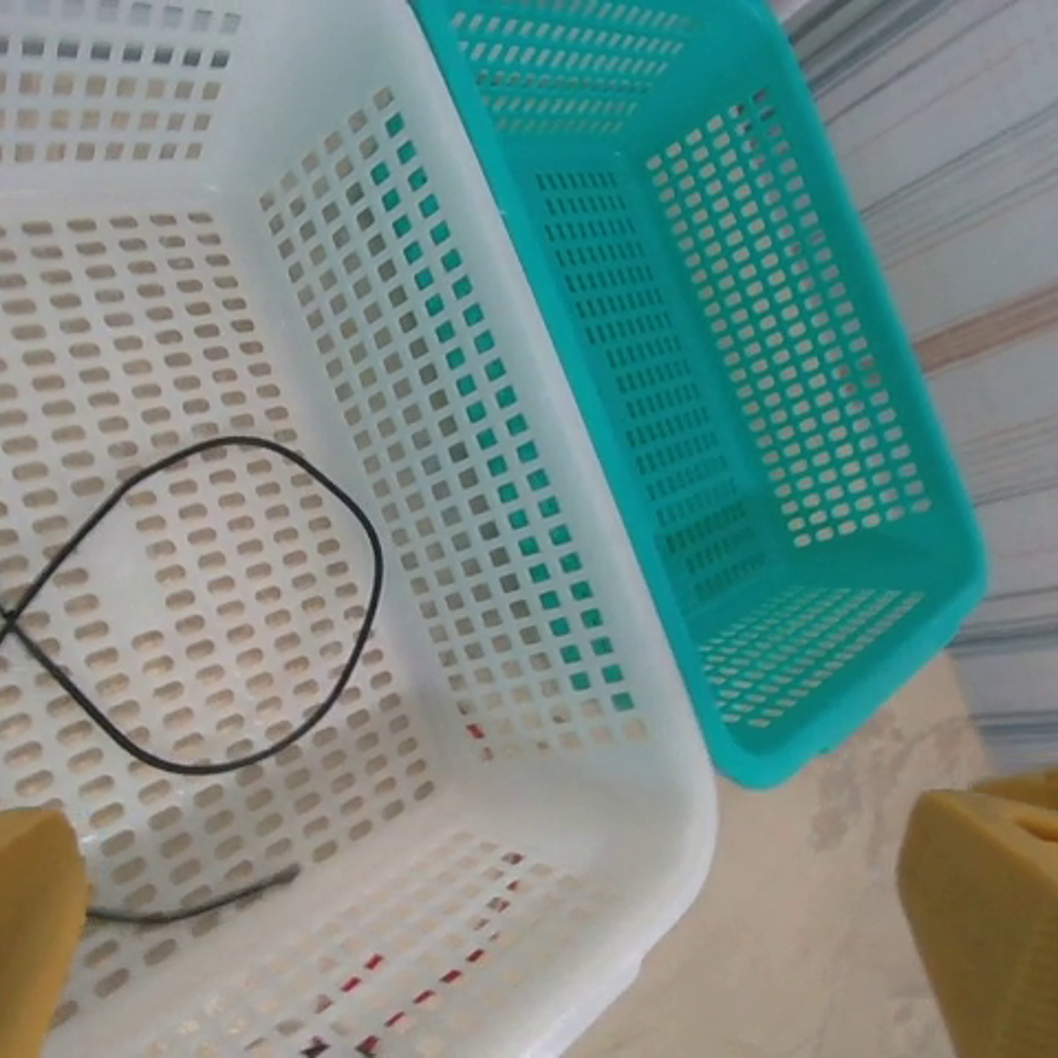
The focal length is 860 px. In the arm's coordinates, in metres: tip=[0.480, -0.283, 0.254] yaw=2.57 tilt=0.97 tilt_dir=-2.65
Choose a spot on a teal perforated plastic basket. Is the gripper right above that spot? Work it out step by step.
Teal perforated plastic basket: at (660, 375)
Spot straight below the gripper: (60, 834)
Error right in the picture ≈ 0.282 m
Error up in the picture ≈ 0.254 m
Picture right, in the arm's axes = (cos(yaw), sin(yaw)) = (cos(2.57), sin(2.57)) = (-0.841, 0.541)
Picture up, in the arm's axes = (-sin(yaw), cos(yaw)) = (-0.541, -0.841)
Move = error right × picture right + error up × picture up = 0.282 × (-0.841, 0.541) + 0.254 × (-0.541, -0.841) = (-0.375, -0.061) m
New position = tip + move = (0.480, -0.283) + (-0.375, -0.061) = (0.105, -0.344) m
Distance to move = √((-0.375)² + (-0.061)²) = 0.380 m
Lined up (within 0.02 m)? 0.380 ≥ 0.02, so no
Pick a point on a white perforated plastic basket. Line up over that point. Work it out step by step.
White perforated plastic basket: at (439, 441)
Spot straight below the gripper: (60, 834)
Error right in the picture ≈ 0.101 m
Error up in the picture ≈ 0.141 m
Picture right, in the arm's axes = (cos(yaw), sin(yaw)) = (cos(2.57), sin(2.57)) = (-0.841, 0.541)
Picture up, in the arm's axes = (-sin(yaw), cos(yaw)) = (-0.541, -0.841)
Move = error right × picture right + error up × picture up = 0.101 × (-0.841, 0.541) + 0.141 × (-0.541, -0.841) = (-0.161, -0.064) m
New position = tip + move = (0.480, -0.283) + (-0.161, -0.064) = (0.319, -0.347) m
Distance to move = √((-0.161)² + (-0.064)²) = 0.173 m
Lined up before moving (within 0.02 m)? 0.173 ≥ 0.02, so no
